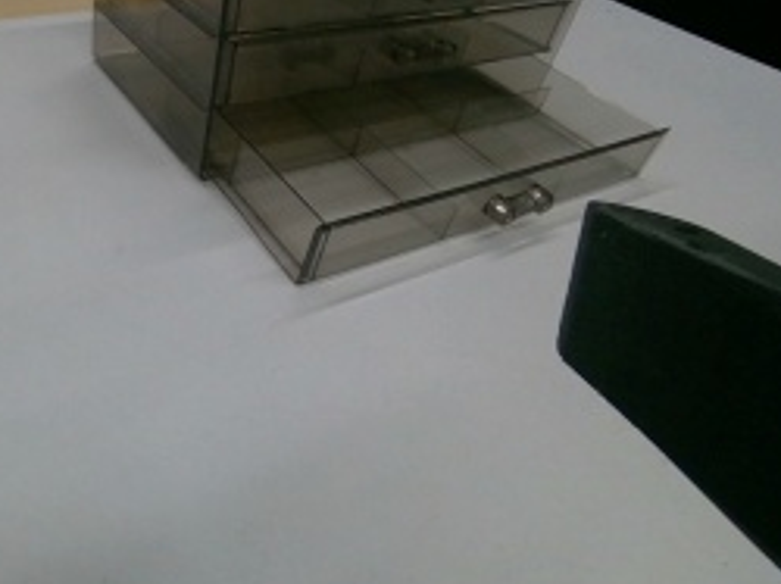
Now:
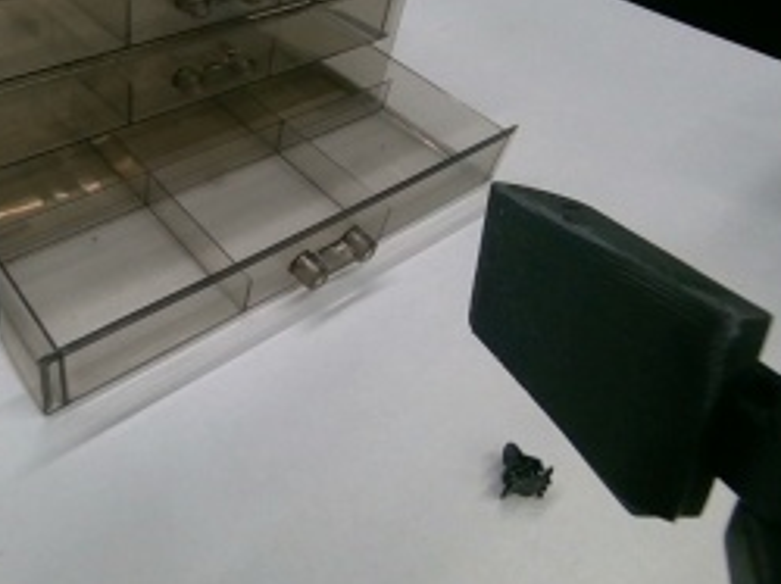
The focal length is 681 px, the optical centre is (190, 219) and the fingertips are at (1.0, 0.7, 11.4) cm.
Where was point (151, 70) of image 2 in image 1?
[378, 43]
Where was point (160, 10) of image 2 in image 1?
out of view
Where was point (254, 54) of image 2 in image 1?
[456, 42]
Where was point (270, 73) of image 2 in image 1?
[459, 63]
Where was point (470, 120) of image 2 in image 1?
[624, 123]
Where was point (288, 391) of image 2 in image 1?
[486, 297]
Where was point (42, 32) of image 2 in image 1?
out of view
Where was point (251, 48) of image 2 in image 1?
[452, 37]
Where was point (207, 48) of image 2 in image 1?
[418, 33]
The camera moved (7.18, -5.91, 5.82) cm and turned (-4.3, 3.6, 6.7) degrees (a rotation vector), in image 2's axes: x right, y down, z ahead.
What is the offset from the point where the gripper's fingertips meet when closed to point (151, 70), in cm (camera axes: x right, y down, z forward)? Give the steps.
In image 1: (378, 43)
Lens distortion: small
Without the rotation = (378, 43) rotated by (4.3, -3.6, -6.7) degrees = (312, -28)
Parallax in x = 312 - 151 = 161 px
Pixels from centre = 312 - 190 = 122 px
Depth = (focal length * move right - pixels from centre * move ahead) / parallax = (681 * 7.18 - 122 * 5.82) / 161 = (4889.58 - 710.04) / 161 = 4179.54 / 161 = 26.0 cm
Right of the camera = (x - centre x) * depth / focal length = (151 - 190) * 26.0 / 681 = -1.5 cm
Down from the camera = (y - centre y) * depth / focal length = (70 - 219) * 26.0 / 681 = -5.7 cm
Offset = (right, down, depth) - fingertips = (-1.5, -5.7, 26.0) - (1.0, 0.7, 11.4) = (-2.5, -6.4, 14.6) cm
Between the fingers? no
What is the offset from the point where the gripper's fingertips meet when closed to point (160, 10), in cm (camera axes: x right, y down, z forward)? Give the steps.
In image 1: out of view, so can't triangulate
Depth by eye ~ 24.3 cm
Right of the camera = (x - centre x) * depth / focal length = (160 - 190) * 24.3 / 681 = -1.1 cm
Down from the camera = (y - centre y) * depth / focal length = (10 - 219) * 24.3 / 681 = -7.5 cm
Offset = (right, down, depth) - fingertips = (-1.1, -7.5, 24.3) - (1.0, 0.7, 11.4) = (-2.1, -8.2, 12.9) cm
Between the fingers? no
